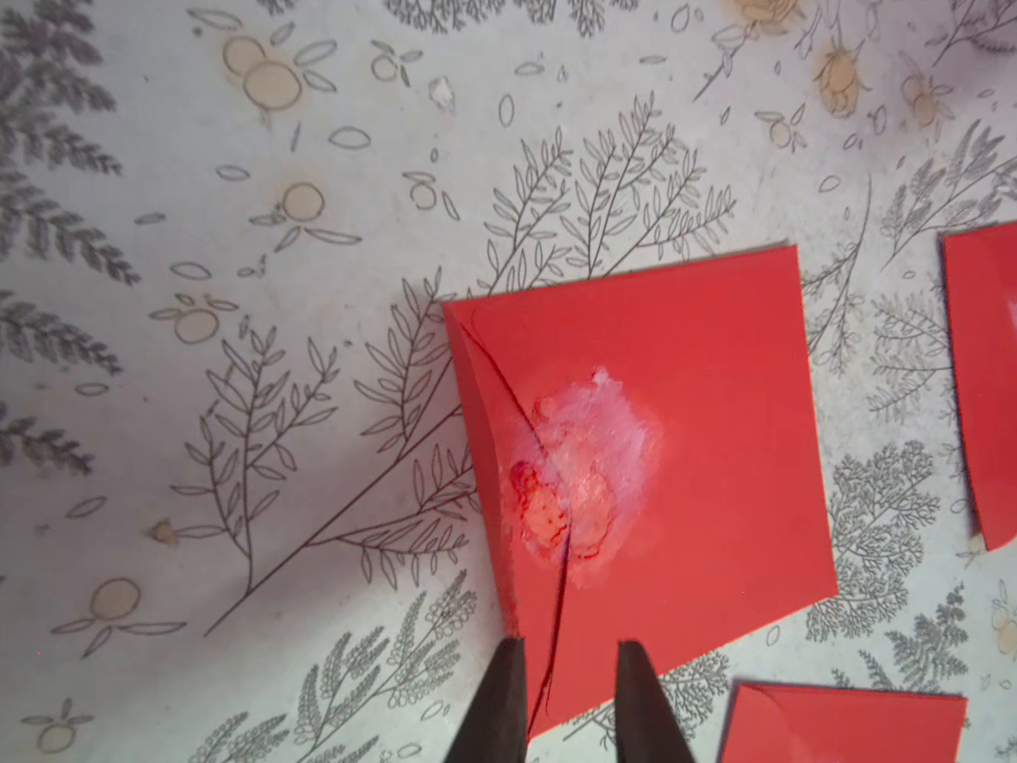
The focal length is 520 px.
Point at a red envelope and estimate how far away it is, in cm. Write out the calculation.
Location: (631, 383)
Edge pixels: (619, 276), (684, 663)
Size in the image = √((684 - 619)² + (663 - 276)²) = 392 px
True size ≈ 10.2 cm
Distance from the camera = focal length × true size / size in the image = 520 × 10.2 / 392 = 13.5 cm
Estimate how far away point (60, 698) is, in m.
0.101
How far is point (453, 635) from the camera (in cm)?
12.6
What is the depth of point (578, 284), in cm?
13.0
